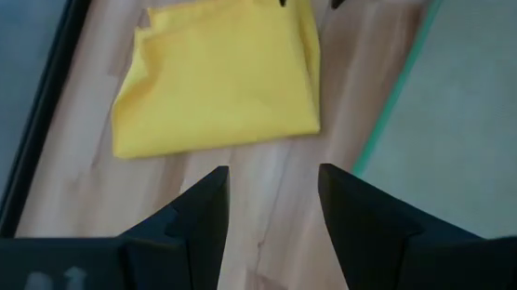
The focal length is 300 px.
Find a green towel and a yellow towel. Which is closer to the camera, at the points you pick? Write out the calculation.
Green towel: at (465, 95), depth ≈ 22.8 cm
Yellow towel: at (222, 76), depth ≈ 31.1 cm
Compare the depths: 22.8 < 31.1
Closer to the camera: green towel
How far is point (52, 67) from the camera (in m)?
0.394
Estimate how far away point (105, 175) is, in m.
0.351
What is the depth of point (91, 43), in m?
0.397
